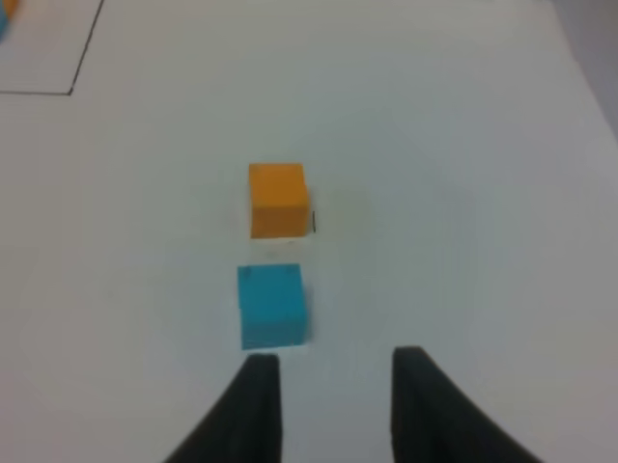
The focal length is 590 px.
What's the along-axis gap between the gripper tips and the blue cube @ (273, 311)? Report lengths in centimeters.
Approximately 21.4 cm

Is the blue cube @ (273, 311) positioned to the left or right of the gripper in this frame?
Left

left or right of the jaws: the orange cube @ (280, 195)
Left

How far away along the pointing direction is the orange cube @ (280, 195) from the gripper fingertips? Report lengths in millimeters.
Approximately 288 mm

